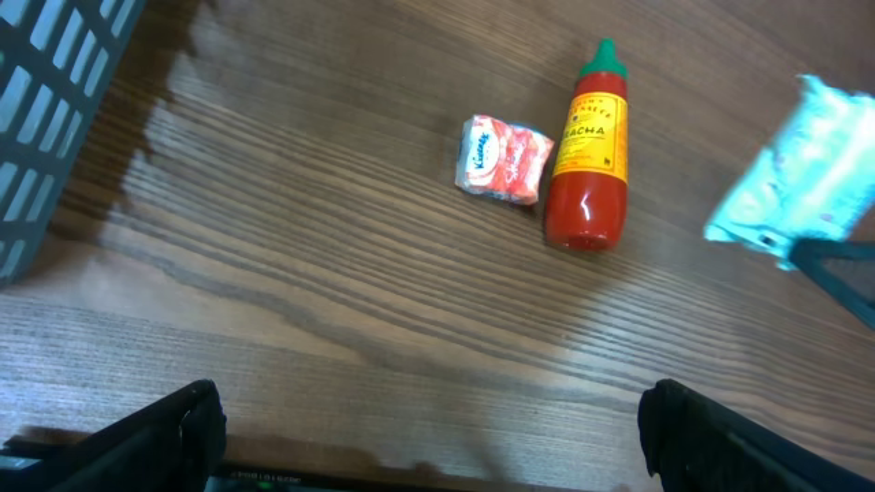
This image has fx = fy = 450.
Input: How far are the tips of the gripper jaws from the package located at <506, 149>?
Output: 26.8 cm in a straight line.
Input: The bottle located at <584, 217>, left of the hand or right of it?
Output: Hmm, right.
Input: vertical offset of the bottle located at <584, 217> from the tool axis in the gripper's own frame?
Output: Move 5.6 cm down.
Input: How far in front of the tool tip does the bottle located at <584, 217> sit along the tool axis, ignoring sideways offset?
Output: Something like 24.1 cm.
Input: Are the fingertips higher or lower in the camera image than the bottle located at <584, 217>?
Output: In the camera image, the fingertips appear lower than the bottle located at <584, 217>.
